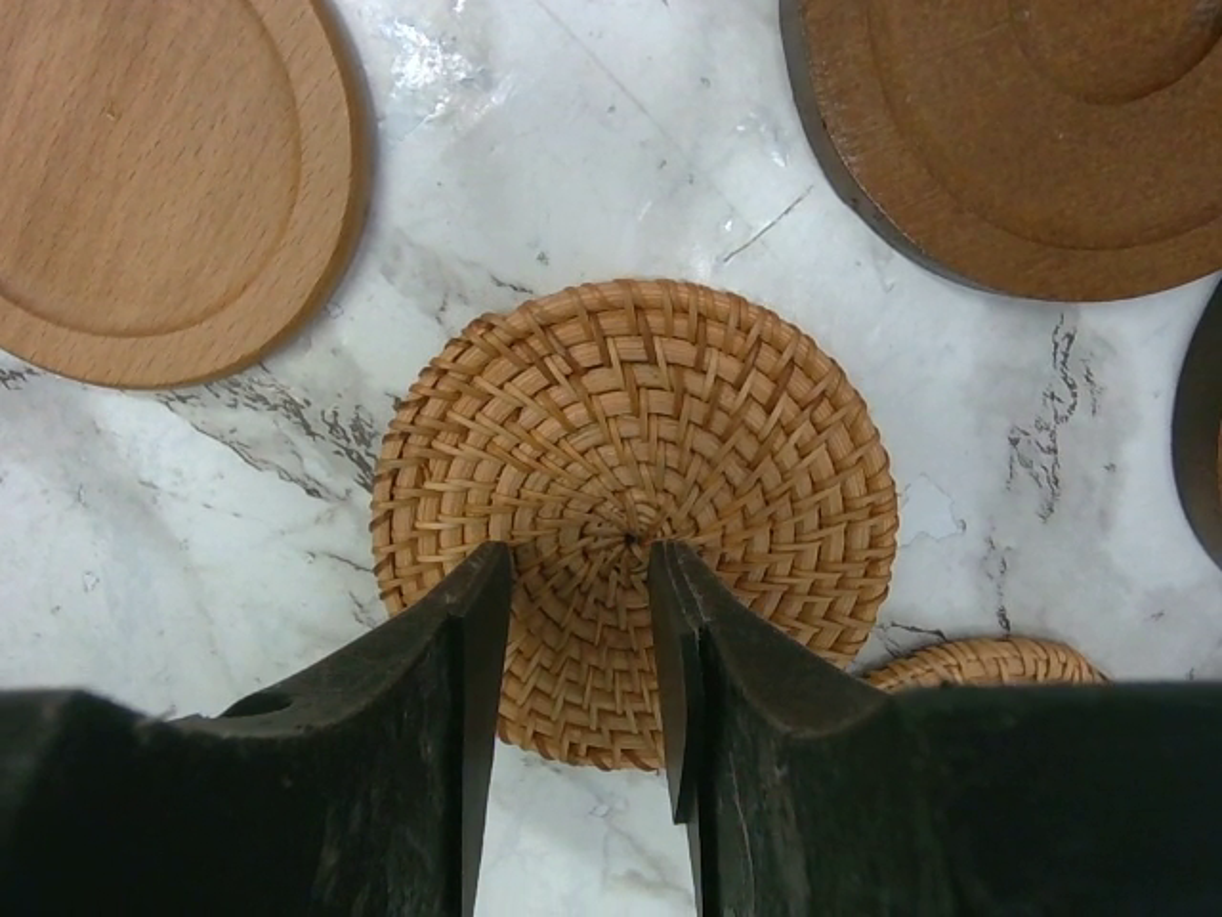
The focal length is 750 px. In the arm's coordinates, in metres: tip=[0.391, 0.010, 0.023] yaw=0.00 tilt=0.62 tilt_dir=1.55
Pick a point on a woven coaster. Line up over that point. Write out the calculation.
Woven coaster: pixel (1016, 660)
Spot straight below the gripper: (580, 553)
Offset right in the picture: about 0.095 m
Offset up in the picture: about -0.028 m
Picture right, in the arm's axes = (cos(yaw), sin(yaw)) = (cos(0.00), sin(0.00)) = (1.000, 0.000)
Picture up, in the arm's axes = (-sin(yaw), cos(yaw)) = (0.000, 1.000)
Move = offset right * picture right + offset up * picture up = 0.095 * (1.000, 0.000) + (-0.028) * (0.000, 1.000) = (0.095, -0.028) m
Goal = tip + move = (0.391, 0.010) + (0.095, -0.028) = (0.486, -0.018) m
Length of the move = sqrt(0.095^2 + (-0.028)^2) = 0.099 m
Lined up before the move (within 0.02 m)? 0.099 >= 0.02, so no
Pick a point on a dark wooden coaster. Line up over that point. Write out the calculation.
Dark wooden coaster: pixel (1028, 144)
Spot straight below the gripper: (580, 553)
Offset right in the picture: about 0.079 m
Offset up in the picture: about 0.076 m
Picture right, in the arm's axes = (cos(yaw), sin(yaw)) = (cos(0.00), sin(0.00)) = (1.000, 0.000)
Picture up, in the arm's axes = (-sin(yaw), cos(yaw)) = (0.000, 1.000)
Move = offset right * picture right + offset up * picture up = 0.079 * (1.000, 0.000) + 0.076 * (0.000, 1.000) = (0.079, 0.076) m
Goal = tip + move = (0.391, 0.010) + (0.079, 0.076) = (0.470, 0.086) m
Length of the move = sqrt(0.079^2 + 0.076^2) = 0.110 m
Lined up before the move (within 0.02 m)? 0.110 >= 0.02, so no
